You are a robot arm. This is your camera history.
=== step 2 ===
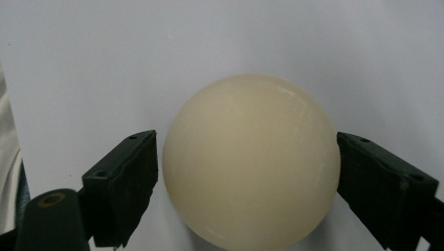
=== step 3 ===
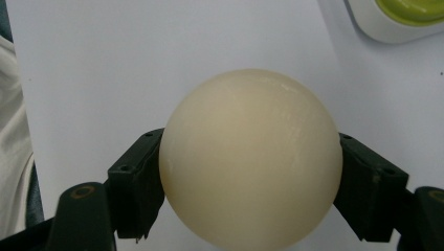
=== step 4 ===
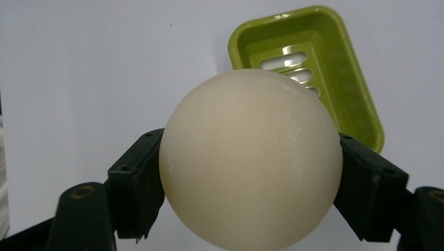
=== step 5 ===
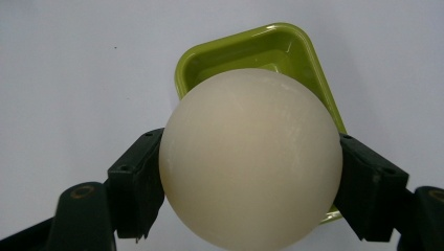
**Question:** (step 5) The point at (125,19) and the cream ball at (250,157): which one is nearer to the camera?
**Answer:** The cream ball at (250,157).

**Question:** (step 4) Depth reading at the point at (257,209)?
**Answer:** Around 0.072 m.

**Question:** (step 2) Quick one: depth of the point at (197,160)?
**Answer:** Around 0.081 m.

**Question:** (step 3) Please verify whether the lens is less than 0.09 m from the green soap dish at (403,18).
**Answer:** No.

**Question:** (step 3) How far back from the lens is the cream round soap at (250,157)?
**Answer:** Around 0.070 m.

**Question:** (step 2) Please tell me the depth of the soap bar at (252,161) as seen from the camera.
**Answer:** Around 0.079 m.

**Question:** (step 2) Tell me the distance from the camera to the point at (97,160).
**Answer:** Around 0.116 m.

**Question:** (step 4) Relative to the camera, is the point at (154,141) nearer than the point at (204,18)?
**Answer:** Yes.

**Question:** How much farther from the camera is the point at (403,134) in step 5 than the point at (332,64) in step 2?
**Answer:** 0.053 m.

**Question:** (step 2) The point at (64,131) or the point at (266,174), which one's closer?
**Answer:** The point at (266,174).

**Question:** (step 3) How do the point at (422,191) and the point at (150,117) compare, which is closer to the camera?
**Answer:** The point at (422,191).

